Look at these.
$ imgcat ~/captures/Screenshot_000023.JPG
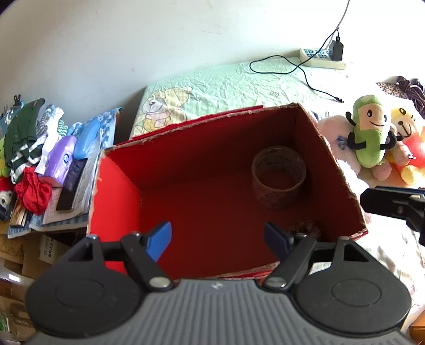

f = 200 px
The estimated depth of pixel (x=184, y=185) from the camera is 29.0 centimeters.
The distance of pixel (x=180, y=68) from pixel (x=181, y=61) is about 2.1 centimeters.
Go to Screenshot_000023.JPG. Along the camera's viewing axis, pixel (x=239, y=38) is 42.9 centimeters out.
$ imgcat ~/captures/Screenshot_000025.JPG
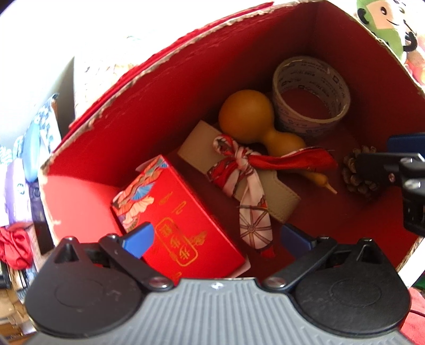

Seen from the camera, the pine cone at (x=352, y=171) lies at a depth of 15.7 centimeters.
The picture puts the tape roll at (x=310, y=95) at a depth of 19.6 centimeters.
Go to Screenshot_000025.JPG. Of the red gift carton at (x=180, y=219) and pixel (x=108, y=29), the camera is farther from pixel (x=108, y=29).
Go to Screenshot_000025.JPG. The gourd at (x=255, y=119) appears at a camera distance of 16.3 centimeters.
